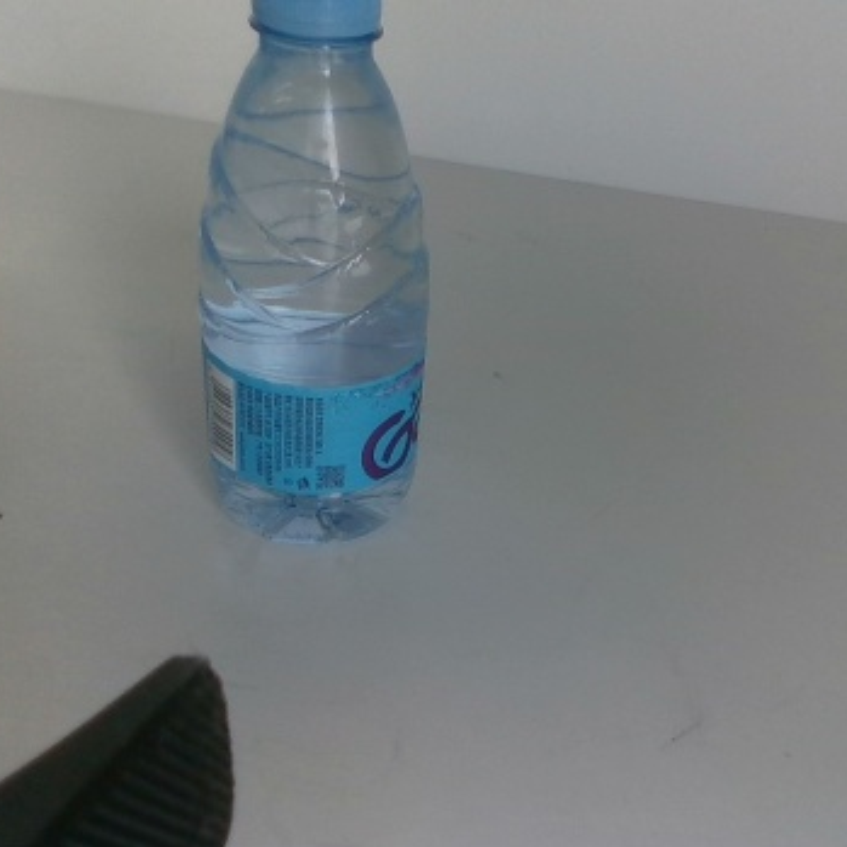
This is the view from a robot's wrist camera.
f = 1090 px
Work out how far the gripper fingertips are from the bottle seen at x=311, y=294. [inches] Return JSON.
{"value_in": 7.9}
